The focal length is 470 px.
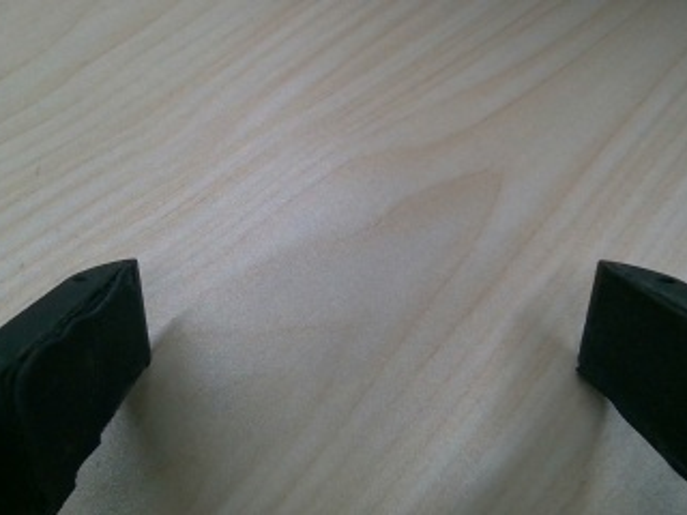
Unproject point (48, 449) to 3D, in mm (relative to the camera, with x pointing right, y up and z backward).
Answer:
(-38, -24, -57)

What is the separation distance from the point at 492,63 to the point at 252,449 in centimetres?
12.2

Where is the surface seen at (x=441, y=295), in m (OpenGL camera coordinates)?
(0.021, -0.008, -0.104)

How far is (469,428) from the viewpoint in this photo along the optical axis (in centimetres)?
9.2

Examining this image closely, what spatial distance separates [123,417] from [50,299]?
0.110 feet

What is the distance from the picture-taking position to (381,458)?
0.089 metres

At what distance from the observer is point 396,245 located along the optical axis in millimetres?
109

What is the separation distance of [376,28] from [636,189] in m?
0.086

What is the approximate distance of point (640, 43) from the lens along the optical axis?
0.143m

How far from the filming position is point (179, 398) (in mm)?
92

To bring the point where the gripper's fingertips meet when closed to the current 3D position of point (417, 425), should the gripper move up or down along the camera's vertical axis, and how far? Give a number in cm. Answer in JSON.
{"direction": "down", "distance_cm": 2.5}

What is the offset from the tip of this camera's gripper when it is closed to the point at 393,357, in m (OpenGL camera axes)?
(0.006, -0.013, 0.016)

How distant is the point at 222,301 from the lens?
0.102m

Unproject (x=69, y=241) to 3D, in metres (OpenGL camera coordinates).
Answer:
(-0.065, 0.004, -0.107)

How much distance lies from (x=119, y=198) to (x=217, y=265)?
3.2cm

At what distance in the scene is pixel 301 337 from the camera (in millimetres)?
99

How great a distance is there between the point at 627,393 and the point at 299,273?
0.216 feet

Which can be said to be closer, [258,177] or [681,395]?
[681,395]

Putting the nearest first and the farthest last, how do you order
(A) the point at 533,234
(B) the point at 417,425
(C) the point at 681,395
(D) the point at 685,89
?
(C) the point at 681,395
(B) the point at 417,425
(A) the point at 533,234
(D) the point at 685,89

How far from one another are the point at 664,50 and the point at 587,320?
105 mm

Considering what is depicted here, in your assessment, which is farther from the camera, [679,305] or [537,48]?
[537,48]

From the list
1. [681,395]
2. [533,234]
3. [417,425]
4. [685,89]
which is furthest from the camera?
[685,89]

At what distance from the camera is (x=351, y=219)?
112mm

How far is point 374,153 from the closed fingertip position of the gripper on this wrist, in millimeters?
35

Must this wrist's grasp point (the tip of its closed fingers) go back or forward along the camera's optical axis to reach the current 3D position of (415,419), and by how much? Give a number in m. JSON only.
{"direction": "back", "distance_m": 0.022}

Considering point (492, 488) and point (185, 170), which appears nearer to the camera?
point (492, 488)

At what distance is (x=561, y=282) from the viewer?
10.7 cm
